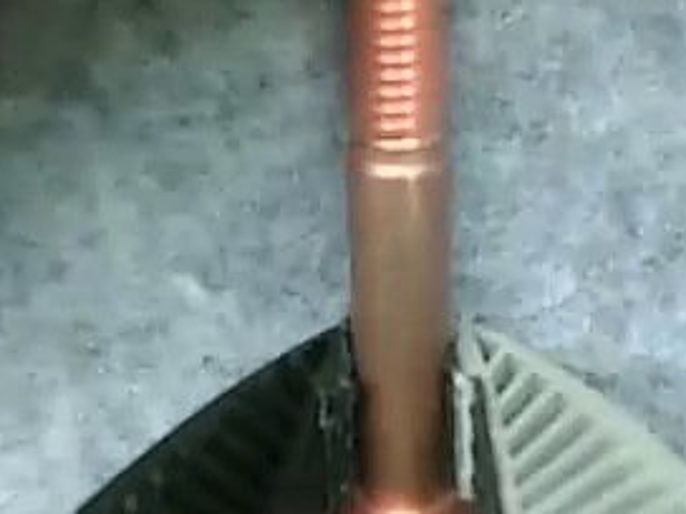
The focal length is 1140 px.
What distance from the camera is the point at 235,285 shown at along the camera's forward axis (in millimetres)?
120

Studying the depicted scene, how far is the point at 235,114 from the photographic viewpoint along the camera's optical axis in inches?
4.40

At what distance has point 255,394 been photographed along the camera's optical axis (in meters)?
0.115

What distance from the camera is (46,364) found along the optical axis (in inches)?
4.98

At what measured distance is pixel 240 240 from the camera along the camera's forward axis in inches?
4.63

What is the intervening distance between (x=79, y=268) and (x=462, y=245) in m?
0.040

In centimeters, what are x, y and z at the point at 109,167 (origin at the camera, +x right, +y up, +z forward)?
(-2.3, 0.9, 11.6)

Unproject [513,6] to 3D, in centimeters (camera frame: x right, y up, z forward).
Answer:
(1.6, 2.3, 10.4)

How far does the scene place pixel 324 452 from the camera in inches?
4.52

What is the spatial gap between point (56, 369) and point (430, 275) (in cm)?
4.3

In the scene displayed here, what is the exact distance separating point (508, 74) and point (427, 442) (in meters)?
0.039

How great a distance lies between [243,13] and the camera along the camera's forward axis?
107 millimetres

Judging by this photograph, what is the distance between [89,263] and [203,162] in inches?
0.67

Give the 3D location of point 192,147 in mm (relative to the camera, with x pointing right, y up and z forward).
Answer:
(-15, 11, 114)

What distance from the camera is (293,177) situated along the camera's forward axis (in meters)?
0.114

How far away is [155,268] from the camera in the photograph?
12.0 centimetres

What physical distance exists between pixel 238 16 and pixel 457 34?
21mm
